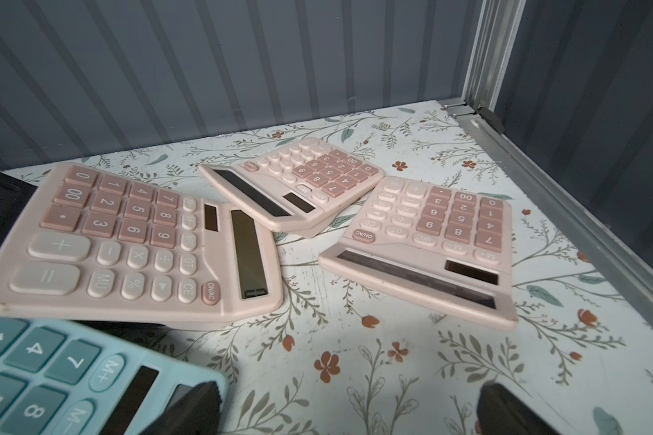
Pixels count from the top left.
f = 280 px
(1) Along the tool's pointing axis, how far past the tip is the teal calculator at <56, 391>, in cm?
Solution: Looks like 2.6 centimetres.
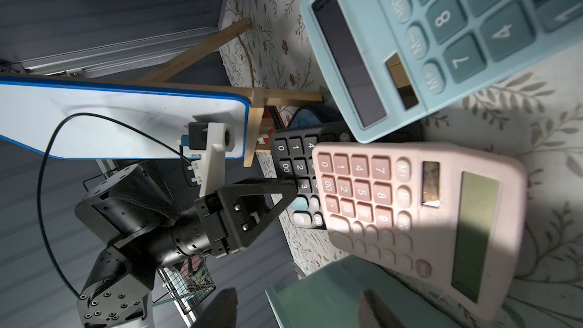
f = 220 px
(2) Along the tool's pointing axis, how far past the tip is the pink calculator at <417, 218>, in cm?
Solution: Looks like 7.6 centimetres.
